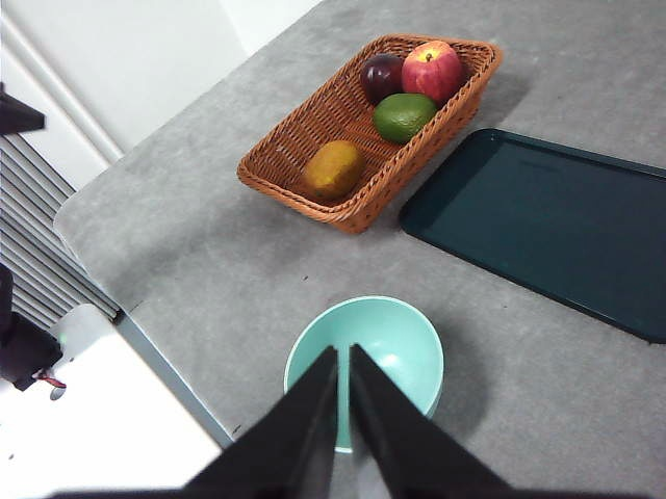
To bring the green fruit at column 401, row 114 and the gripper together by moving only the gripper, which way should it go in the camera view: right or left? Right
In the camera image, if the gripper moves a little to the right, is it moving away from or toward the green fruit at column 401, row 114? Toward
